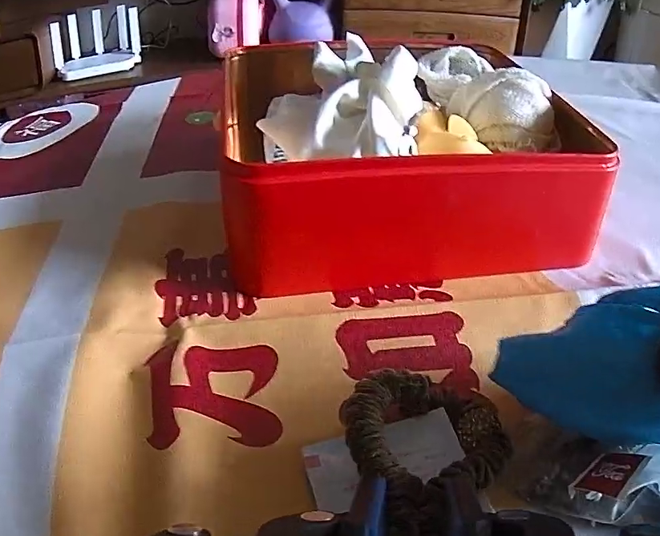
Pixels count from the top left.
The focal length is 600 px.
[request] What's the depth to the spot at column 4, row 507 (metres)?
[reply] ~0.173 m
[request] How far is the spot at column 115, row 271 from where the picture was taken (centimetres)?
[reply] ~27.8 cm
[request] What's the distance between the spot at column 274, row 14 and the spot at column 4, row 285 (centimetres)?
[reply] ~146.0 cm
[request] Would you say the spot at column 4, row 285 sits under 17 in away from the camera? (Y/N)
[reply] Y
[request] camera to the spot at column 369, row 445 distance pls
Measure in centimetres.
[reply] ~16.4 cm
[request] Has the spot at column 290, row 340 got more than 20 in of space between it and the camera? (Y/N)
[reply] N
